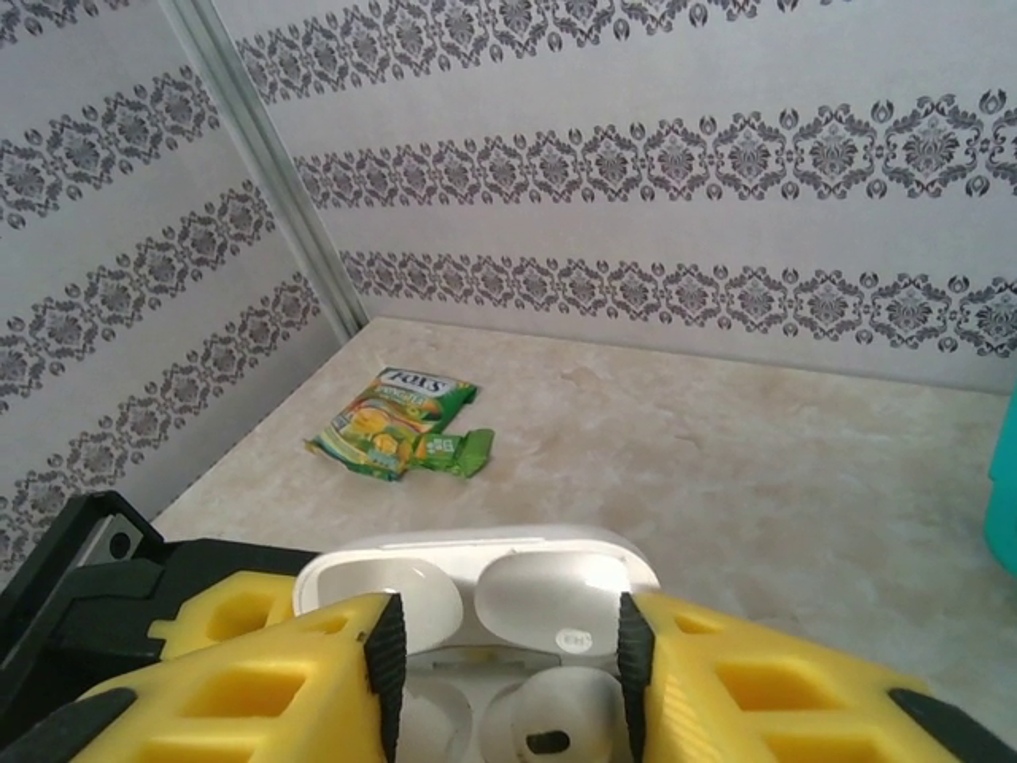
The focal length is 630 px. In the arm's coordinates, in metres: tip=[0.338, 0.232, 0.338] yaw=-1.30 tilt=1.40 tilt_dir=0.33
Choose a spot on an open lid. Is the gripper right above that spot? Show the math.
Open lid: at (479, 574)
Spot straight below the gripper: (519, 636)
Error right in the picture ~ -0.004 m
Error up in the picture ~ 0.006 m
Picture right, in the arm's axes = (cos(yaw), sin(yaw)) = (cos(-1.30), sin(-1.30)) = (0.267, -0.964)
Picture up, in the arm's axes = (-sin(yaw), cos(yaw)) = (0.964, 0.267)
Move = error right * picture right + error up * picture up = -0.004 * (0.267, -0.964) + 0.006 * (0.964, 0.267) = (0.005, 0.005) m
New position = tip + move = (0.338, 0.232) + (0.005, 0.005) = (0.343, 0.237) m
Distance to move = sqrt(0.005**2 + 0.005**2) = 0.007 m
Lined up (within 0.02 m)? 0.007 < 0.02, so yes
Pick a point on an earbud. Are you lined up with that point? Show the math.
Earbud: at (550, 719)
Spot straight below the gripper: (519, 636)
Error right in the picture ~ 0.003 m
Error up in the picture ~ -0.011 m
Picture right, in the arm's axes = (cos(yaw), sin(yaw)) = (cos(-1.30), sin(-1.30)) = (0.267, -0.964)
Picture up, in the arm's axes = (-sin(yaw), cos(yaw)) = (0.964, 0.267)
Move = error right * picture right + error up * picture up = 0.003 * (0.267, -0.964) + (-0.011) * (0.964, 0.267) = (-0.010, -0.006) m
New position = tip + move = (0.338, 0.232) + (-0.010, -0.006) = (0.328, 0.226) m
Distance to move = sqrt((-0.010)**2 + (-0.006)**2) = 0.012 m
Lined up (within 0.02 m)? 0.012 < 0.02, so yes
